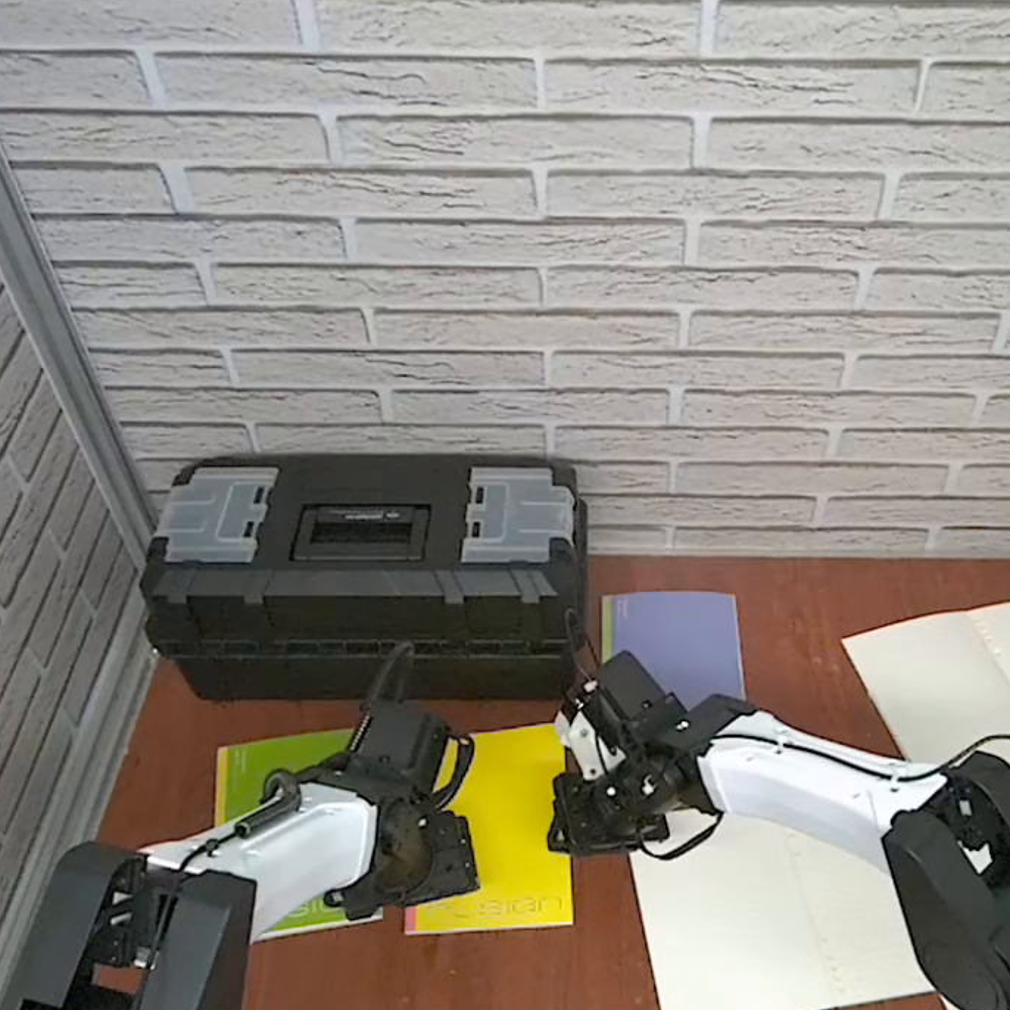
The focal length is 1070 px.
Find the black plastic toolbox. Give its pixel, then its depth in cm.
(283, 576), 97.1 cm
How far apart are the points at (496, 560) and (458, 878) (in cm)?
29.8
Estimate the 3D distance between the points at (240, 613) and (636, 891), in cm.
44.1
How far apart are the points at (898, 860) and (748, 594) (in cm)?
64.6
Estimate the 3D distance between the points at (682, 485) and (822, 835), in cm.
61.6
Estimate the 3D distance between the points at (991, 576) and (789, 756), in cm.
63.9
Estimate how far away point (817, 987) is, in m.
0.92
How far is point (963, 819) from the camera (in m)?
0.63
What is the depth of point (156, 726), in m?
1.09
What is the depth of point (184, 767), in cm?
105.2
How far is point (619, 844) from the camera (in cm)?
90.3
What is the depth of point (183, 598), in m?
0.96
